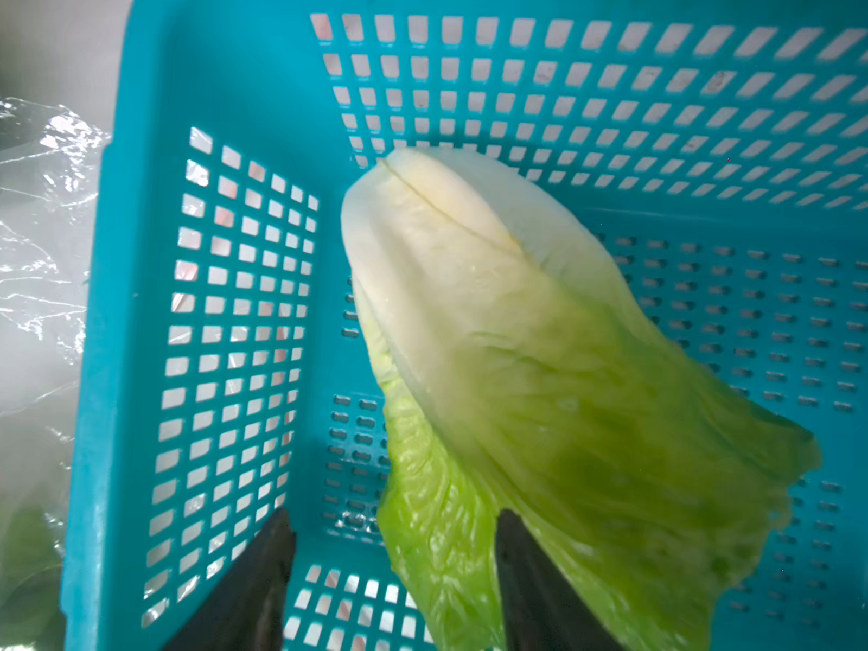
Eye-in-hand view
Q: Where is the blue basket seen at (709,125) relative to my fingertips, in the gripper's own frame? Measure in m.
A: The fingertips will meet the blue basket seen at (709,125) after a gripper-frame move of 0.114 metres to the right, 0.089 metres up and 0.086 metres forward.
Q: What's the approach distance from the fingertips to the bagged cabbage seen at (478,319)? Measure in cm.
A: Around 4.3 centimetres to go.
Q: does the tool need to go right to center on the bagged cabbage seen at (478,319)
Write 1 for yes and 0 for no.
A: 1
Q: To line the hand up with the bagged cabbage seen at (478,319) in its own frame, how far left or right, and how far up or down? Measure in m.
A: You'd move 0.027 metres to the right and 0.036 metres up.
